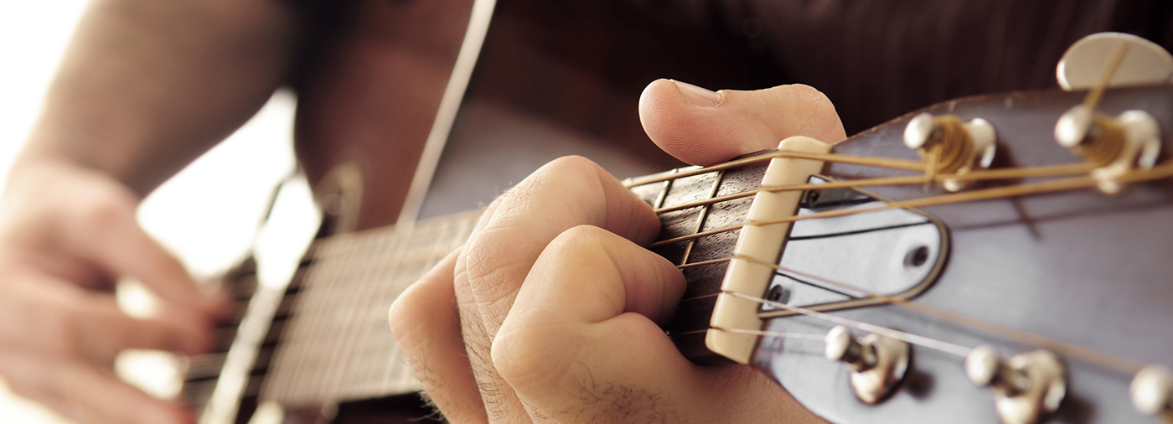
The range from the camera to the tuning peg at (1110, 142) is 225 mm.
